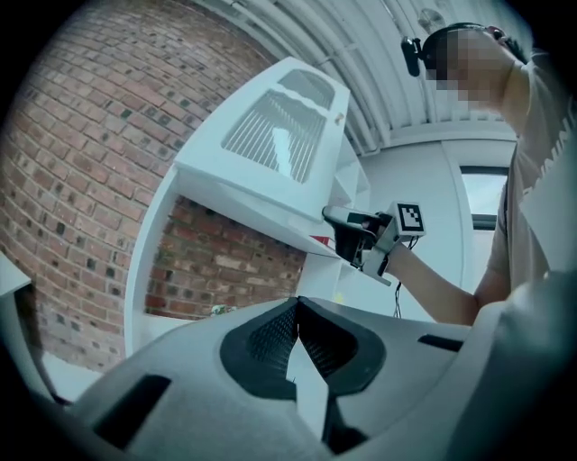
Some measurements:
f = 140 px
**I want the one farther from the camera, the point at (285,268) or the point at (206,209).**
the point at (285,268)

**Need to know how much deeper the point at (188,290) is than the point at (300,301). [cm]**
34.1 cm

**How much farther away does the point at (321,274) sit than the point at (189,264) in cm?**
23.8 cm

